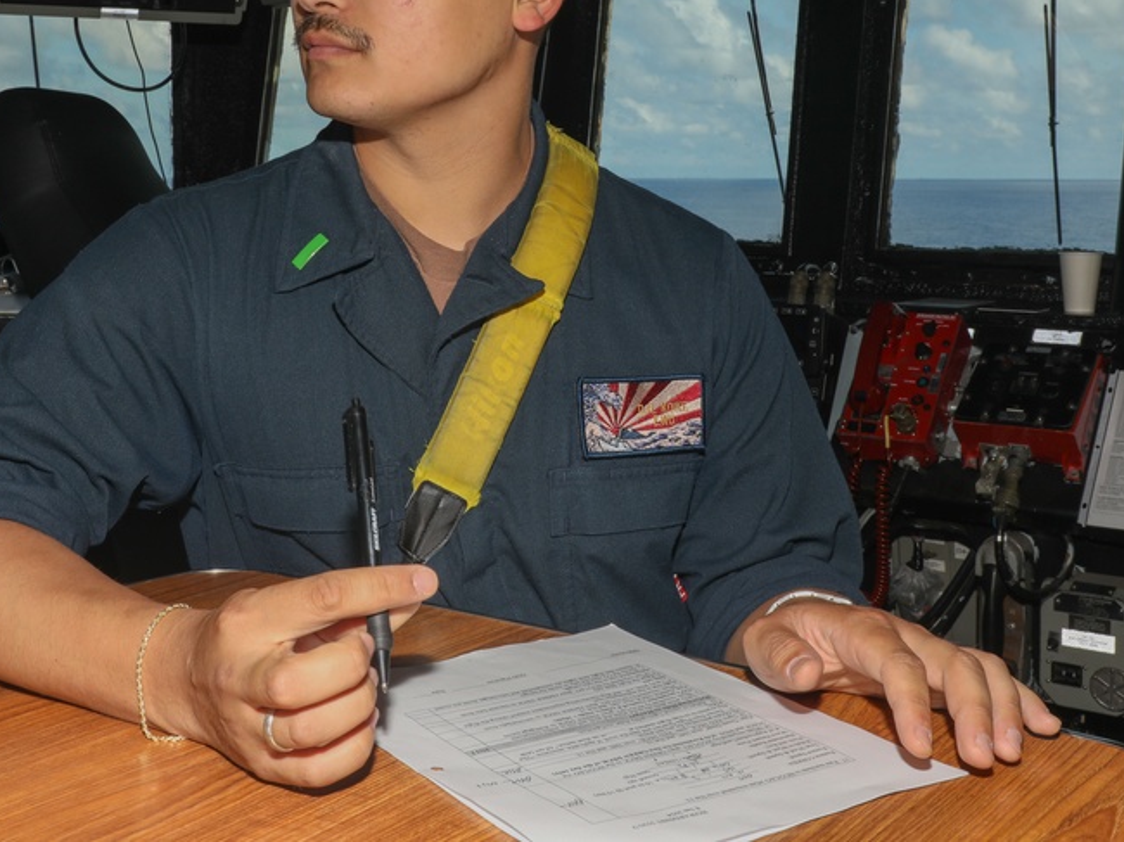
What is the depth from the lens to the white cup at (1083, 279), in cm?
320.7
